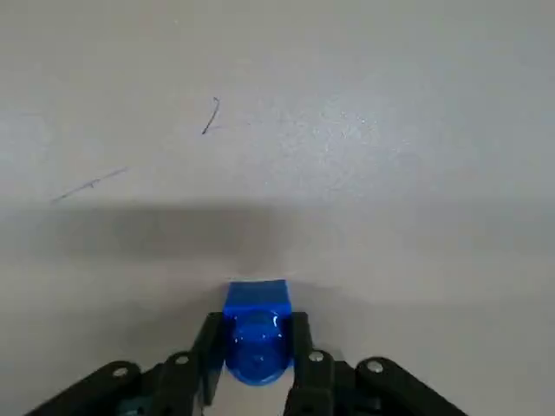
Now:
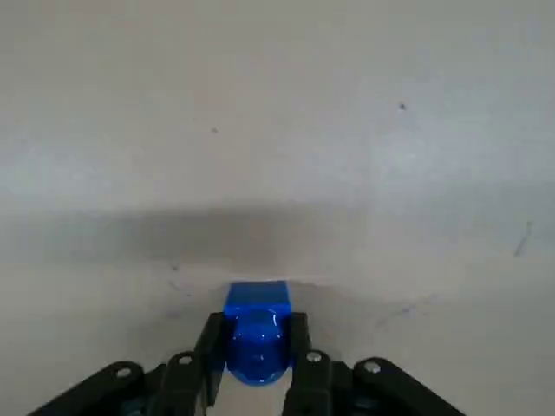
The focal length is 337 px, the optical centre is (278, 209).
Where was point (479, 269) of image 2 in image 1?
[164, 143]
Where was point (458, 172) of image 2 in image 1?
[144, 40]
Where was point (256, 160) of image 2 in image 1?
out of view
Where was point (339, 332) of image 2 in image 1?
[14, 202]
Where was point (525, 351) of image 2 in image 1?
[207, 232]
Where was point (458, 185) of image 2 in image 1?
[143, 53]
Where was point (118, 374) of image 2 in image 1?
on the gripper
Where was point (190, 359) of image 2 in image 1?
on the gripper
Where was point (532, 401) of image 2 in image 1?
[212, 282]
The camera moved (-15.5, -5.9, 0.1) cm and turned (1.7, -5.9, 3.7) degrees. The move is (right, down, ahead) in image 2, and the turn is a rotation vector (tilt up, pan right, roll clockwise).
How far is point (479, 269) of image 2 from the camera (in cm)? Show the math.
Match in image 1: (164, 143)
Lens distortion: small
Without the rotation = (164, 143) rotated by (-1.7, 5.9, -3.7) degrees = (198, 161)
Shift in x = 198 − 479 = -281 px
Pixels from centre = 198 − 278 = -80 px
Depth = (focal length × move right − pixels from centre × move ahead) / shift = (337 × (-15.5) − (-80) × 0.1) / (-281) = (-5223.5 − (-8)) / (-281) = -5215.5 / (-281) = 18.6 cm
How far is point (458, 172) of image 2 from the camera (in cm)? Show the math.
Match in image 1: (144, 40)
Lens distortion: small
Without the rotation = (144, 40) rotated by (-1.7, 5.9, -3.7) degrees = (175, 65)
Shift in x = 175 − 458 = -283 px
Pixels from centre = 175 − 278 = -103 px
Depth = (focal length × move right − pixels from centre × move ahead) / shift = (337 × (-15.5) − (-103) × 0.1) / (-283) = (-5223.5 − (-10.3)) / (-283) = -5213.2 / (-283) = 18.4 cm
